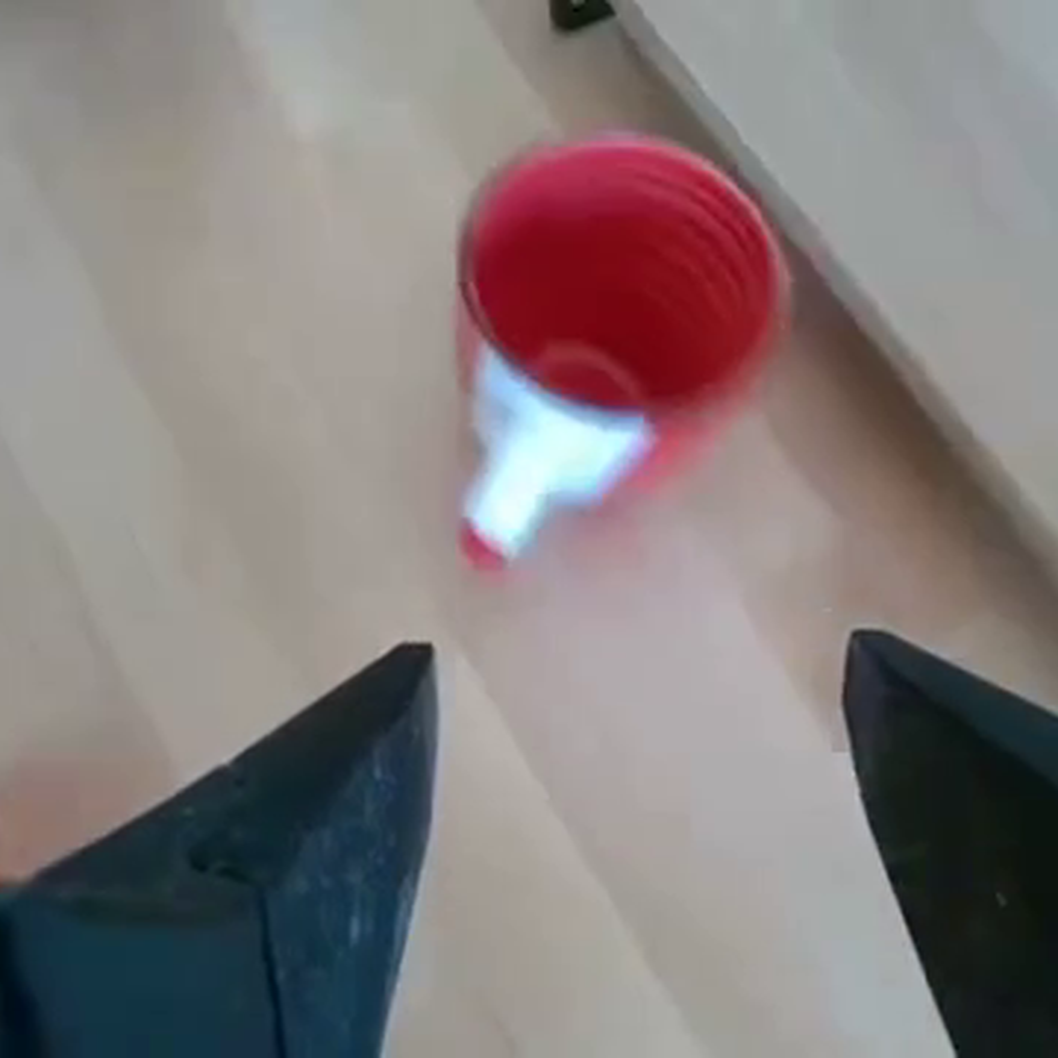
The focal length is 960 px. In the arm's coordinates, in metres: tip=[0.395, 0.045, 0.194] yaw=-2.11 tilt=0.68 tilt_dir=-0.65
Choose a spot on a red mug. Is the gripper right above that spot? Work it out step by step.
Red mug: pixel (624, 283)
Spot straight below the gripper: (524, 790)
Offset right in the picture: about 0.026 m
Offset up in the picture: about 0.150 m
Picture right, in the arm's axes = (cos(yaw), sin(yaw)) = (cos(-2.11), sin(-2.11)) = (-0.513, -0.858)
Picture up, in the arm's axes = (-sin(yaw), cos(yaw)) = (0.858, -0.513)
Move = offset right * picture right + offset up * picture up = 0.026 * (-0.513, -0.858) + 0.150 * (0.858, -0.513) = (0.115, -0.099) m
Target = tip + move = (0.395, 0.045) + (0.115, -0.099) = (0.510, -0.054) m
Length of the move = sqrt(0.115^2 + (-0.099)^2) = 0.152 m
Lined up (within 0.02 m)? 0.152 >= 0.02, so no
